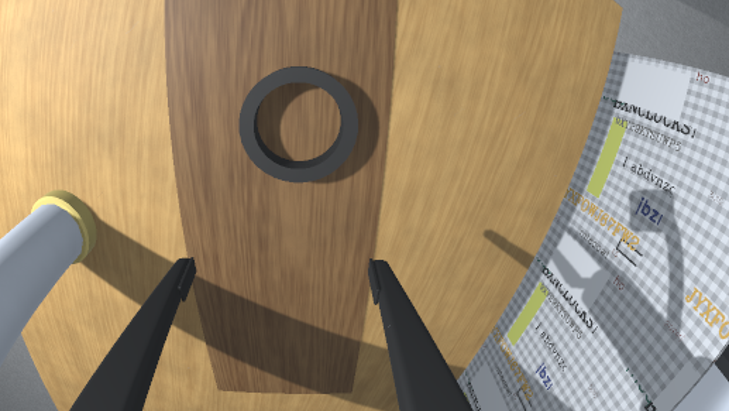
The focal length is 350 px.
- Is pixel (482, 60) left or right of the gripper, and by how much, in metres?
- 0.175 metres right
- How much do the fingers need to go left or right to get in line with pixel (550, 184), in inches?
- 11.4 inches right
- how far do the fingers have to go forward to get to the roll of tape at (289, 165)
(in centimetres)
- 19.3 centimetres
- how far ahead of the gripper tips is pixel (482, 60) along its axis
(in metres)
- 0.223 metres
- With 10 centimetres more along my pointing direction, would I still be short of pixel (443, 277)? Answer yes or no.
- yes
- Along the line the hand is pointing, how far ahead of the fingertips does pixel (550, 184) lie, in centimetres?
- 21.6 centimetres
